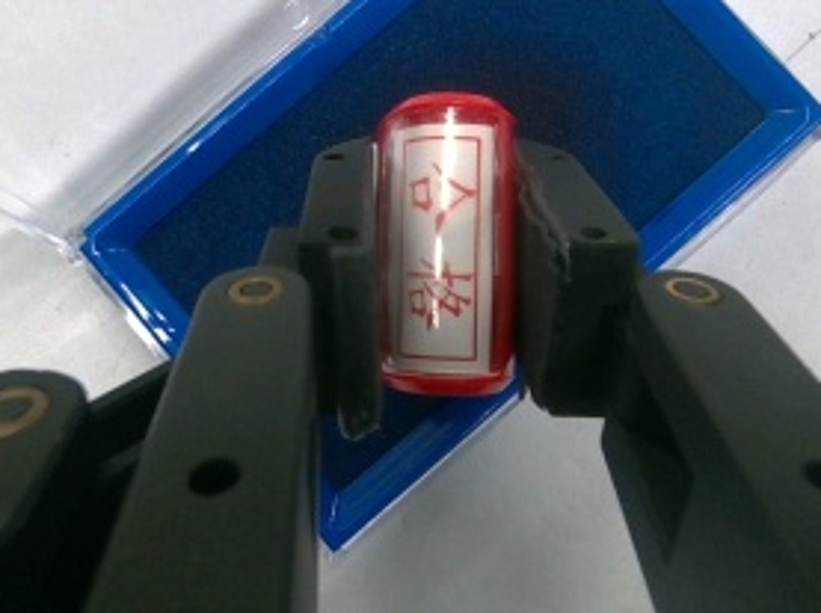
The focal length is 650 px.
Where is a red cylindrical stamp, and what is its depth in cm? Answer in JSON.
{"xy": [443, 134], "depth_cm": 10.2}
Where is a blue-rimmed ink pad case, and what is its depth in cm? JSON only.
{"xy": [540, 10], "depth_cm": 13.2}
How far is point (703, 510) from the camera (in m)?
0.061
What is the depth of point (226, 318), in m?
0.075
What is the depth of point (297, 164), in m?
0.132
